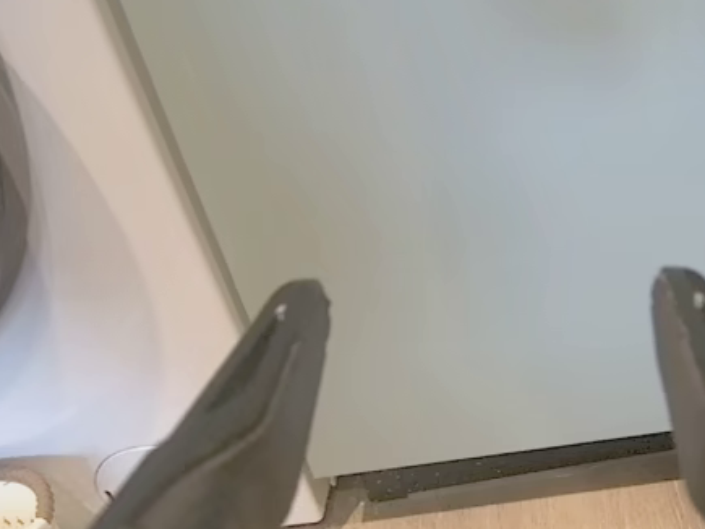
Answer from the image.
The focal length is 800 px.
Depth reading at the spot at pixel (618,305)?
51.2cm.
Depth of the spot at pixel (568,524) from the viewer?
63.3cm.
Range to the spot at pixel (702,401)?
8.4cm.
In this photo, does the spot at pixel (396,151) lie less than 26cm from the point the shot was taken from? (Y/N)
N.
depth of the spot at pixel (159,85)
45.0cm.
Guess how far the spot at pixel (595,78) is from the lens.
42.0cm.
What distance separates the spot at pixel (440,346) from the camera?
54.5cm.
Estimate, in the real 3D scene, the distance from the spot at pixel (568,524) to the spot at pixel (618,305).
21.7cm.
